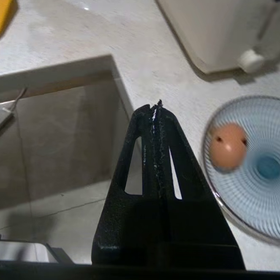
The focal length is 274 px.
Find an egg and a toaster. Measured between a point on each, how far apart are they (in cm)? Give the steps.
Egg: at (226, 146), depth ~ 30.4 cm
Toaster: at (222, 22), depth ~ 31.5 cm
Gap in the image plane ~ 14.3 cm
Depth gap = 31.5 - 30.4 = 1.1 cm
Straight-line distance = sqrt(gap in the image plane**2 + depth gap**2) = sqrt(14.3**2 + 1.1**2) = 14.3 cm
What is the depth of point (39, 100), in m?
1.385
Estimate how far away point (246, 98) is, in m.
0.355
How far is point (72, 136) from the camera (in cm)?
129.0
